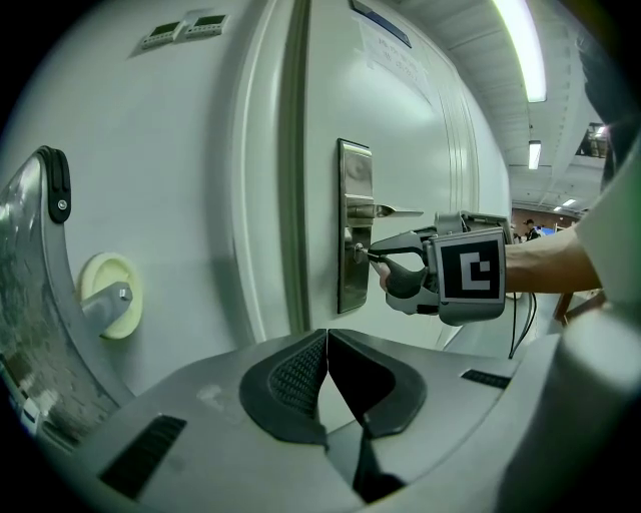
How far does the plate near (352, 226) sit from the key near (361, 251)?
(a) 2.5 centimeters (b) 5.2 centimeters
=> (b) 5.2 centimeters
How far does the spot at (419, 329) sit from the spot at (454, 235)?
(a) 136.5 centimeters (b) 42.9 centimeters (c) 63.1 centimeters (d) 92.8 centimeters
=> (c) 63.1 centimeters
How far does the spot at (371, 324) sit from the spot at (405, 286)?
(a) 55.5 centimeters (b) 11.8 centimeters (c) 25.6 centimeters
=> (c) 25.6 centimeters
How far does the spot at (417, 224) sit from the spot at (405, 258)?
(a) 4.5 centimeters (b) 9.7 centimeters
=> (b) 9.7 centimeters
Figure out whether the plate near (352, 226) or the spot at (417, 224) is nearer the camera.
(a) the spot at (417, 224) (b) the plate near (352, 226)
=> (b) the plate near (352, 226)
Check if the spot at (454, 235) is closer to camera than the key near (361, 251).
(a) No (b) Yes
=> (b) Yes
